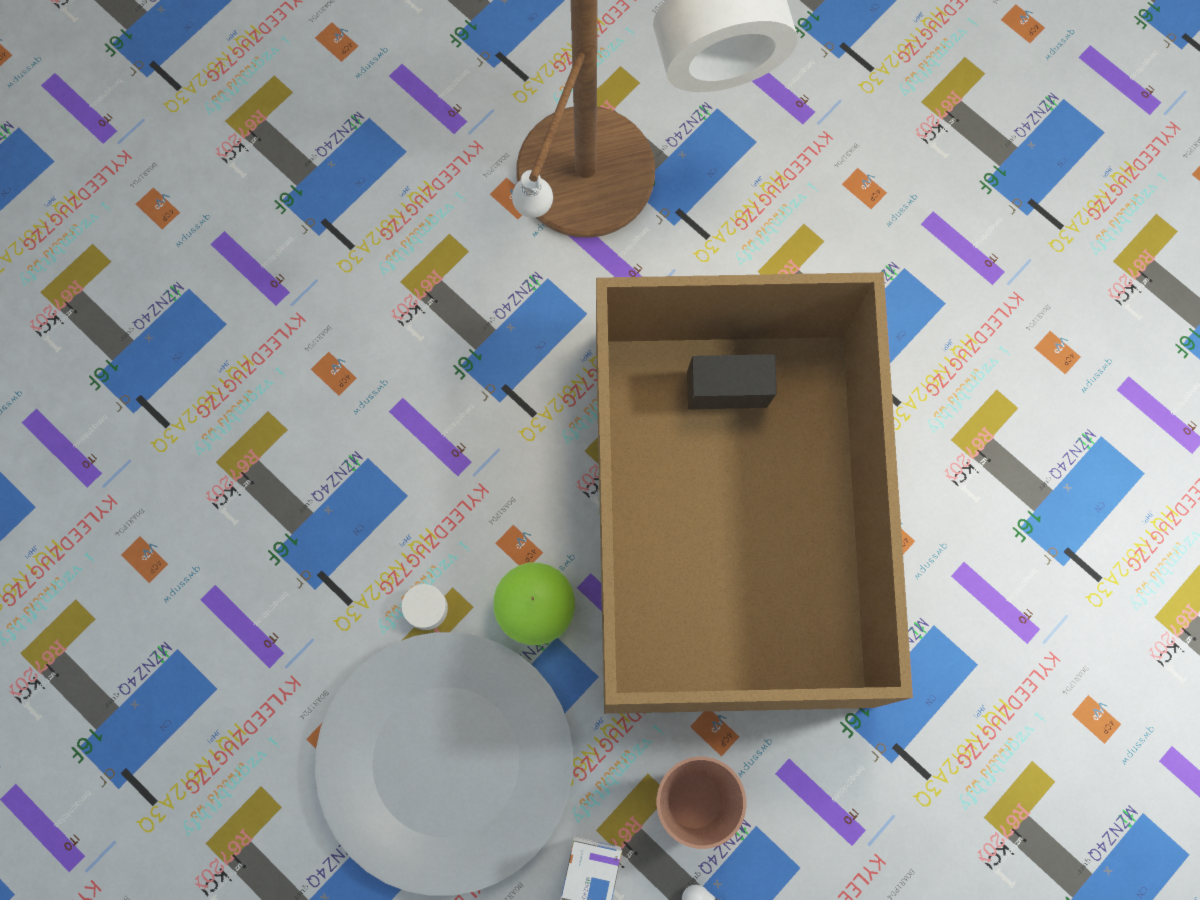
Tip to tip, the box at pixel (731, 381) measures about 0.3 feet.
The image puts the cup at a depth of 4.5 feet.
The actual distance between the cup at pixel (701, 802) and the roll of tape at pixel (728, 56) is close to 2.2 feet.
